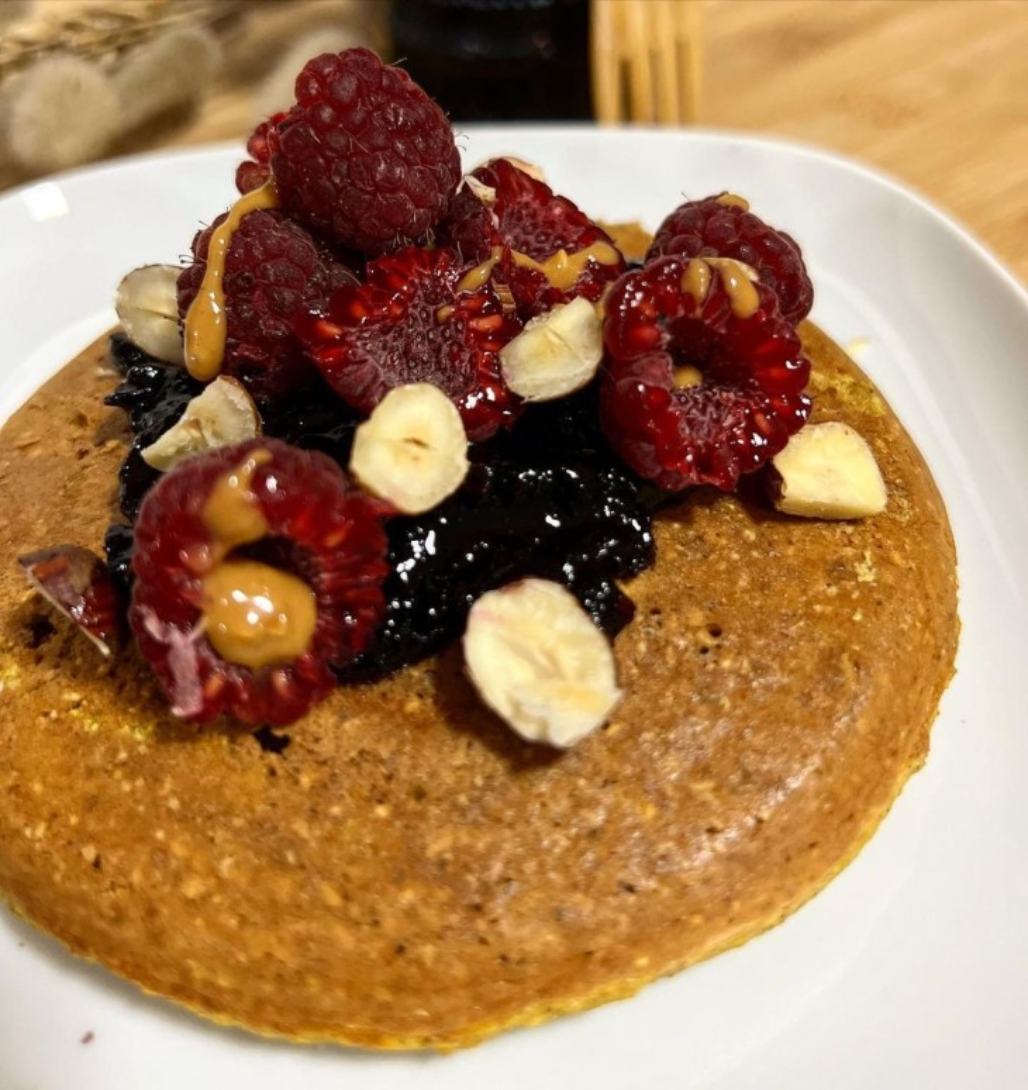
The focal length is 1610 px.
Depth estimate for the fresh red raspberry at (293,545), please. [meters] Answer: 0.119 m.
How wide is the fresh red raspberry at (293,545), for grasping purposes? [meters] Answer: 0.019 m.
